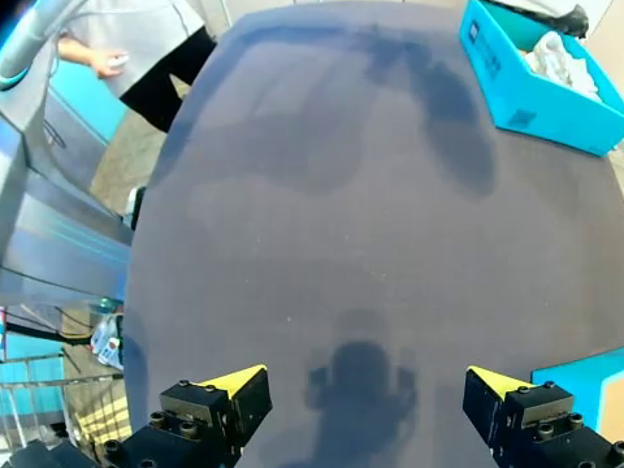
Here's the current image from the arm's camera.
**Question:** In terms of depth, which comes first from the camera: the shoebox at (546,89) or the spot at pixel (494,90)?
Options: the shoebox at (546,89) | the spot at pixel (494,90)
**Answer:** the shoebox at (546,89)

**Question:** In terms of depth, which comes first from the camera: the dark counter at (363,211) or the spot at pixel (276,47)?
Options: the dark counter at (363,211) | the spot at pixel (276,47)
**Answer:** the dark counter at (363,211)

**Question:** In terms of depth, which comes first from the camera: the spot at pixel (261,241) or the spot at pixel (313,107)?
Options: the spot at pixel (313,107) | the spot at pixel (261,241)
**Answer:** the spot at pixel (261,241)

